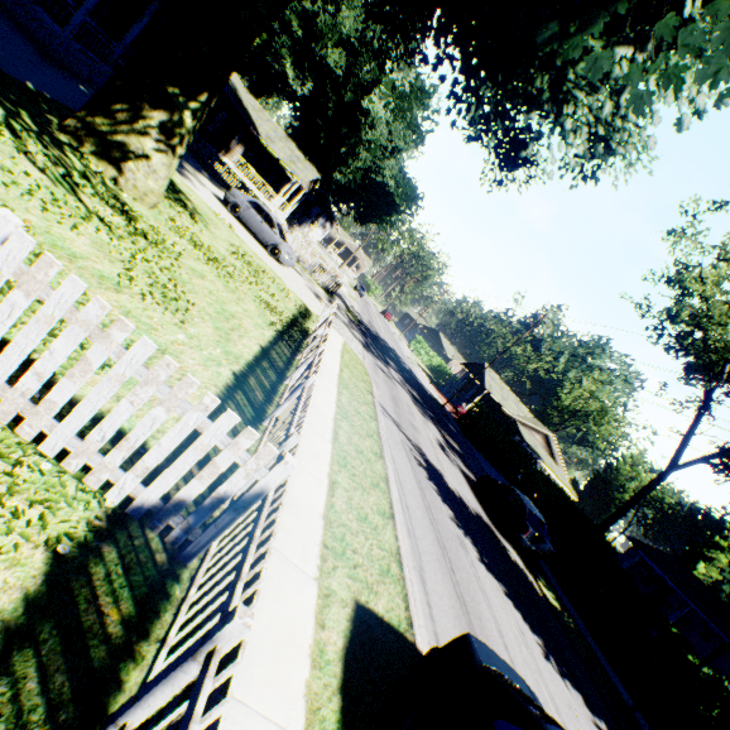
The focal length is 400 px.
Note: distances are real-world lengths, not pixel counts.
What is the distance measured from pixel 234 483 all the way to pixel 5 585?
1.61 meters

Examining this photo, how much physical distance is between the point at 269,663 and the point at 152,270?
25.0 ft

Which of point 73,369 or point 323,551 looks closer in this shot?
point 73,369

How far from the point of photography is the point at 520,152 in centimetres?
1006

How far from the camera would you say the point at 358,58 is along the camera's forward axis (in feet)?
137

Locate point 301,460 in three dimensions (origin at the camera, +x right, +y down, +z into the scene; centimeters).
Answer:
(-113, 172, 720)

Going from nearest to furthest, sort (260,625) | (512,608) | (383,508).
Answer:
(260,625)
(383,508)
(512,608)

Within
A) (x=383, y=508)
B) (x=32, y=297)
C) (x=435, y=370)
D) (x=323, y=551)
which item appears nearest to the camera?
(x=32, y=297)

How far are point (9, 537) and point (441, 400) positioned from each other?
40997 millimetres

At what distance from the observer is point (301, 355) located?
1213cm

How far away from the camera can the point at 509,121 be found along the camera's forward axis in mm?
10768

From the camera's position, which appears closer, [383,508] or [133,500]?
[133,500]

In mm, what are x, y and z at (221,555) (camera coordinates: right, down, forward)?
(-1293, 1727, 3640)

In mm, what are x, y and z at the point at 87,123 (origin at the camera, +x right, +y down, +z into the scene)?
(-7063, -6147, 10741)

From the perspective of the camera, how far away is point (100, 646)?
2881 millimetres

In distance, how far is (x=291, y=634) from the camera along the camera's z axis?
13.5 feet

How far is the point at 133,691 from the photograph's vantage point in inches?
111

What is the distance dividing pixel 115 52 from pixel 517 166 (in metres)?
19.7

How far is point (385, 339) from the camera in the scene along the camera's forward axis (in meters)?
44.3

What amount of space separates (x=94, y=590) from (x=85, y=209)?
7791 mm

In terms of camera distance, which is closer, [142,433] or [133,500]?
[142,433]

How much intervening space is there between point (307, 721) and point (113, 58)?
76.6 feet

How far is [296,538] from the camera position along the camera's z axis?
539 centimetres
